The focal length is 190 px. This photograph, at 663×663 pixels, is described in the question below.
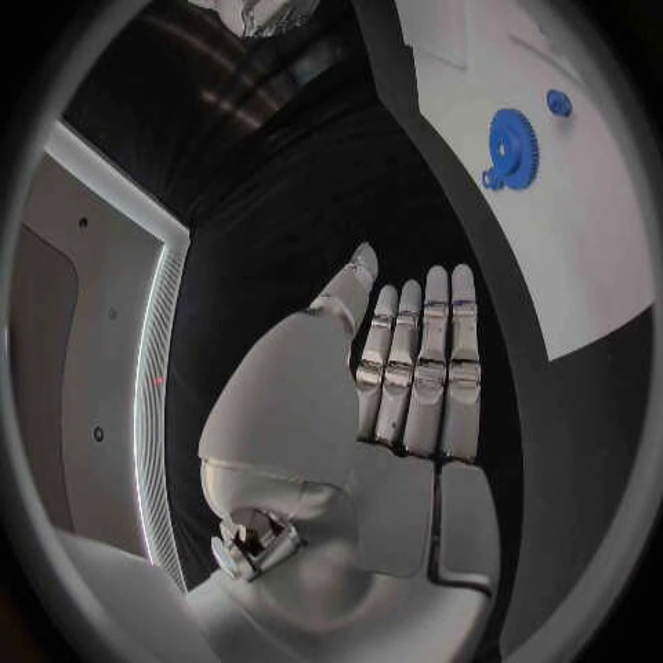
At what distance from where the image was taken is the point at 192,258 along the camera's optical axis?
4.906 ft

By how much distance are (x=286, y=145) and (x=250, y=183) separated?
368 mm

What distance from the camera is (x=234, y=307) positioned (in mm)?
1028

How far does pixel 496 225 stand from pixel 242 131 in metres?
1.51

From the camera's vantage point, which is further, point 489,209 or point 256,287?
point 256,287

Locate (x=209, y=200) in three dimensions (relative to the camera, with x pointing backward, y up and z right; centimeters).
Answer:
(-139.7, 99.9, -118.2)

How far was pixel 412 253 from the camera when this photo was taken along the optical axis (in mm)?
632

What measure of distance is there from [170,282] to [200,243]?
505mm

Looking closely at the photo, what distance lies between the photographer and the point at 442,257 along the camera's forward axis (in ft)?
1.90

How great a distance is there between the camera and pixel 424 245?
0.61 meters

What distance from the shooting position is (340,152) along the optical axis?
2.804ft

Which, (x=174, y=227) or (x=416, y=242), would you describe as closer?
(x=416, y=242)

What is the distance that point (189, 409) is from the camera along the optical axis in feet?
3.71

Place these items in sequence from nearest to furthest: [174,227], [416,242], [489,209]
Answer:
[489,209], [416,242], [174,227]

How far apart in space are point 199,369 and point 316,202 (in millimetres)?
1154

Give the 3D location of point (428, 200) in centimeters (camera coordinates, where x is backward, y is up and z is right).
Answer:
(-62.4, 41.5, 37.0)

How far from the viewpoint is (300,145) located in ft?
3.34

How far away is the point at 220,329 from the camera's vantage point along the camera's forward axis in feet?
3.49

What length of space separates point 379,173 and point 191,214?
192.0 centimetres

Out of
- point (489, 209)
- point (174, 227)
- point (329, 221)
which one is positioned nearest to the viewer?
point (489, 209)

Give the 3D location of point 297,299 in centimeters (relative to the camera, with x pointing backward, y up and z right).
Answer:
(-82.4, 12.0, -16.2)

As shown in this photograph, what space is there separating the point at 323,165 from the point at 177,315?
1678mm
